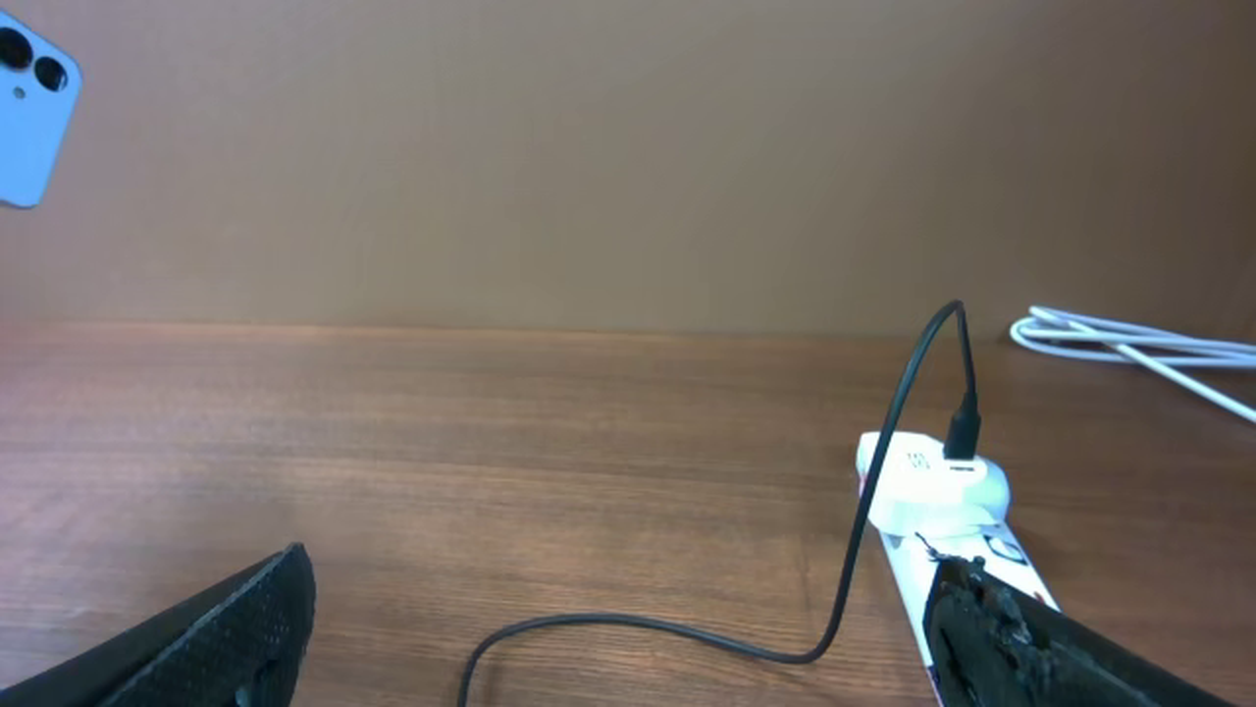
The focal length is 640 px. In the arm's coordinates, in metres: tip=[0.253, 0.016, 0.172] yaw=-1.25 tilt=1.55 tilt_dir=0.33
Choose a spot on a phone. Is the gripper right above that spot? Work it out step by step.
Phone: pixel (42, 79)
Spot straight below the gripper: below the picture
Offset right in the picture ~ -0.228 m
Offset up in the picture ~ 0.196 m
Picture right, in the arm's axes = (cos(yaw), sin(yaw)) = (cos(-1.25), sin(-1.25)) = (0.315, -0.949)
Picture up, in the arm's axes = (-sin(yaw), cos(yaw)) = (0.949, 0.315)
Move = offset right * picture right + offset up * picture up = -0.228 * (0.315, -0.949) + 0.196 * (0.949, 0.315) = (0.114, 0.278) m
New position = tip + move = (0.253, 0.016) + (0.114, 0.278) = (0.367, 0.294) m
Length of the move = sqrt(0.114**2 + 0.278**2) = 0.300 m
Lined up (within 0.02 m)? 0.300 >= 0.02, so no
